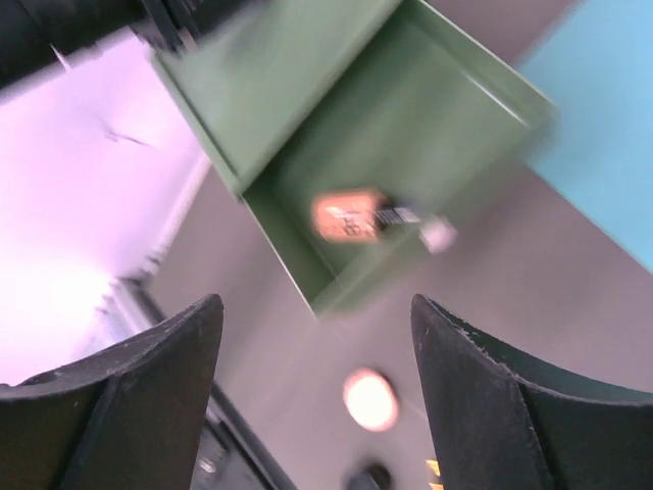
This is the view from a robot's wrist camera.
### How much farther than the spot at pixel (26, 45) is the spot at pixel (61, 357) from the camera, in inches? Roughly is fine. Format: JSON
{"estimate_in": 22}

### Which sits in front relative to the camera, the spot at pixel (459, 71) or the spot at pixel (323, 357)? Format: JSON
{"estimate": "spot at pixel (459, 71)"}

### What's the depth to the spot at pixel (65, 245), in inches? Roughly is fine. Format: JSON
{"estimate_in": 26}

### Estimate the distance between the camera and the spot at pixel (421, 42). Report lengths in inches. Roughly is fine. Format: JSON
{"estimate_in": 12}

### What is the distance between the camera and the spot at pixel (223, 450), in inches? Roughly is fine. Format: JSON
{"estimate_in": 22}

